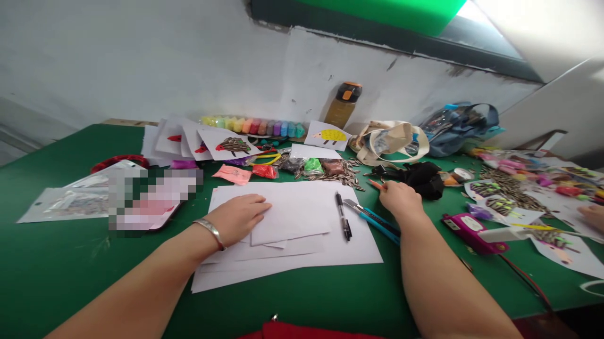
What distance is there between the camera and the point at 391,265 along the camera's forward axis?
0.257m

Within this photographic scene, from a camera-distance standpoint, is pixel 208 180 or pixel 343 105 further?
pixel 343 105

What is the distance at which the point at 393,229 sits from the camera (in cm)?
30.2

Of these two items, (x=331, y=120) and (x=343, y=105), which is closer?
(x=343, y=105)

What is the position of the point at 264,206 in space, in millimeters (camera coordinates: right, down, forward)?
(-67, 89, 267)

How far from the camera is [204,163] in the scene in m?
0.375

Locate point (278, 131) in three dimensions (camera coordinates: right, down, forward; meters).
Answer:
(-0.074, -0.168, 0.484)

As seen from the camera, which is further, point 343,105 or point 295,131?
point 295,131

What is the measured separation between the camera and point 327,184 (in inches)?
15.01

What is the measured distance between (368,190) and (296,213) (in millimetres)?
218

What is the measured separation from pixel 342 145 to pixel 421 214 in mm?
334

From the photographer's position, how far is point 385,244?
28.4cm

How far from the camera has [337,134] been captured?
1.608 ft

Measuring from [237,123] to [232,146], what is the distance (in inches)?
5.53

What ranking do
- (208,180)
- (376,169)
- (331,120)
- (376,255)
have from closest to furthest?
(376,255) → (208,180) → (376,169) → (331,120)

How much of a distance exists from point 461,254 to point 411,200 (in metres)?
0.183

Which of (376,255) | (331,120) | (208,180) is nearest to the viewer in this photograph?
(376,255)

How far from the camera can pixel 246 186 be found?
339 mm

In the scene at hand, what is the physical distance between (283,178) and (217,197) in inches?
6.10

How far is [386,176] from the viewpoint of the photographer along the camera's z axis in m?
0.439

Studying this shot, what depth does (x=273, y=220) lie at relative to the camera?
0.283 metres

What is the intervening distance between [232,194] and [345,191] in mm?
268

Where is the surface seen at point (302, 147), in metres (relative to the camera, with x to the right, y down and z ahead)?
(0.006, -0.095, 0.478)
